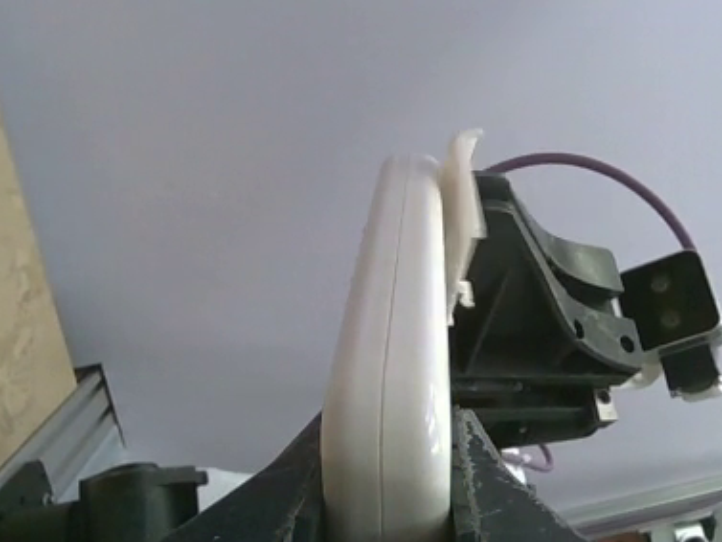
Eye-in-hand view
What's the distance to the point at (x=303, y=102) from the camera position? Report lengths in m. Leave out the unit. 0.773
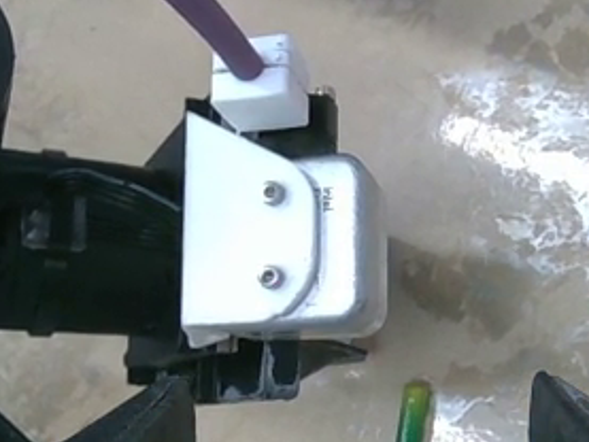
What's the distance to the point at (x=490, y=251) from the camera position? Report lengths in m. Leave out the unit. 0.344
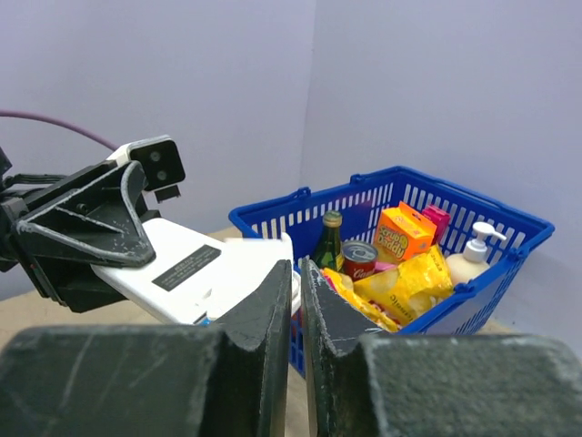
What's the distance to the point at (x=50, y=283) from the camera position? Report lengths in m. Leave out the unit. 0.221
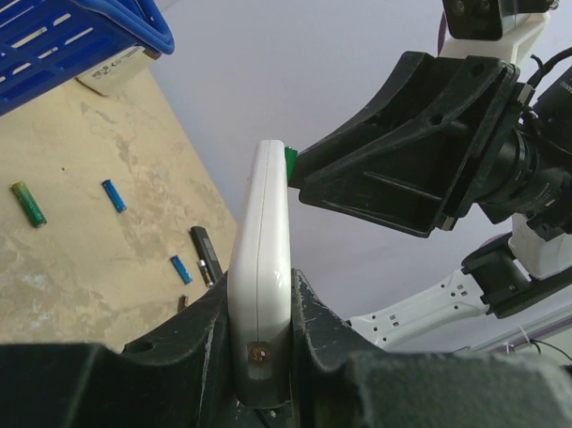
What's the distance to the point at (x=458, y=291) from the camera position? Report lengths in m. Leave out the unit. 0.511
